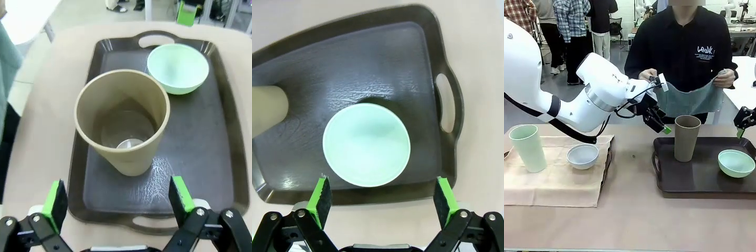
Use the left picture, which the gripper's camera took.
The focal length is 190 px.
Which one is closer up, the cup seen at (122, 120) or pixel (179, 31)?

cup seen at (122, 120)

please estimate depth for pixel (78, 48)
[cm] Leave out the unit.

45.7

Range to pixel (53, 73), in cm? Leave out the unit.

42.4

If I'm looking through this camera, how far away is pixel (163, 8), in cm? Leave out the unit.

200.9

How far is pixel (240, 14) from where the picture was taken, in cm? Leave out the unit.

198.8

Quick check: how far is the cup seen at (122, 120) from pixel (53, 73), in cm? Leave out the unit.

25.7

